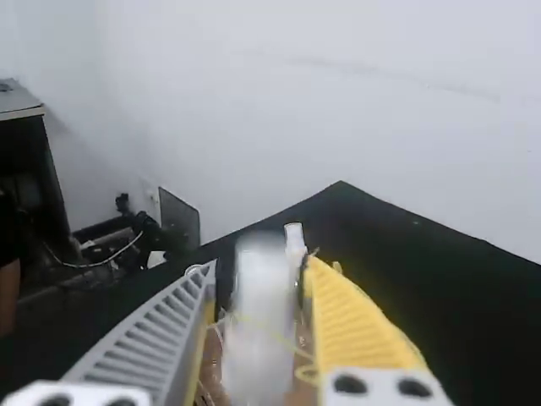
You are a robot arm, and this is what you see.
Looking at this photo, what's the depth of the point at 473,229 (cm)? 64.8 cm
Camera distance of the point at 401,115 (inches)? 26.8 in
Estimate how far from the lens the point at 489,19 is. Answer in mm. 541 mm
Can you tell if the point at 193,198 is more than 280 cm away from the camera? no
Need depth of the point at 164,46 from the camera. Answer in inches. 43.9 in
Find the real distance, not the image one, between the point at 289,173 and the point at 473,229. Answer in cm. 41.6 cm
